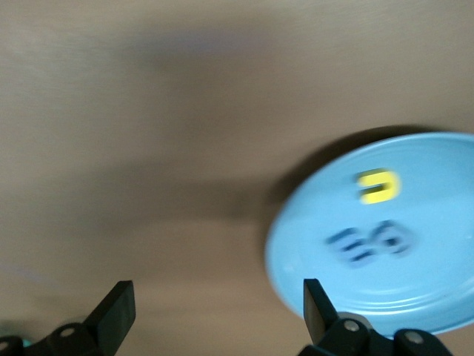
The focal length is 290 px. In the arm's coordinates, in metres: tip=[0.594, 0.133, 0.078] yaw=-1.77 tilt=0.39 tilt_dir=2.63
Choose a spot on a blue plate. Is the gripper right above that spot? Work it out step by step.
Blue plate: pixel (437, 312)
Where the gripper would land: (237, 206)
Gap right in the image ≈ 0.177 m
Gap up in the image ≈ -0.091 m
Image right, in the arm's axes = (cos(yaw), sin(yaw)) = (cos(-1.77), sin(-1.77)) = (-0.198, -0.980)
Image up, in the arm's axes = (-sin(yaw), cos(yaw)) = (0.980, -0.198)
Move = gap right × image right + gap up × image up = 0.177 × (-0.198, -0.980) + (-0.091) × (0.980, -0.198) = (-0.124, -0.155) m
Target = tip + move = (0.594, 0.133) + (-0.124, -0.155) = (0.470, -0.022) m
Distance to move = √((-0.124)² + (-0.155)²) = 0.198 m
Lined up (within 0.02 m)? 0.198 ≥ 0.02, so no
